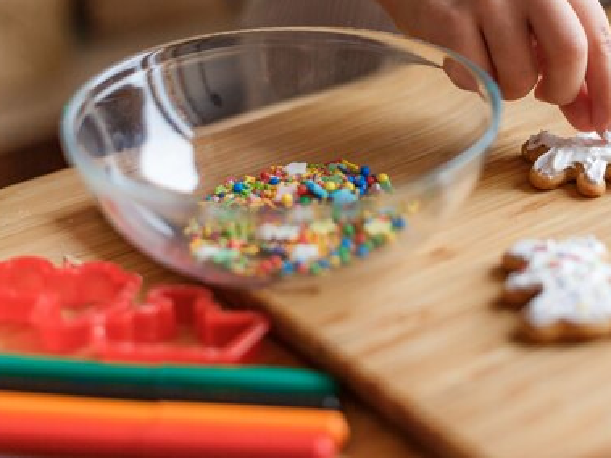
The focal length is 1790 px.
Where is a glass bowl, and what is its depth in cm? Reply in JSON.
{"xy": [281, 150], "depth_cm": 89.8}
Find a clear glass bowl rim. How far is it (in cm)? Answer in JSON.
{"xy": [187, 200], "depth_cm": 75.0}
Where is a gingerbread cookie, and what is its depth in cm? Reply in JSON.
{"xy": [595, 162], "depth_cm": 86.4}
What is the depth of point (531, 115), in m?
0.944
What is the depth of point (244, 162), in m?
0.884
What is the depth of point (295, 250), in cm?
77.3
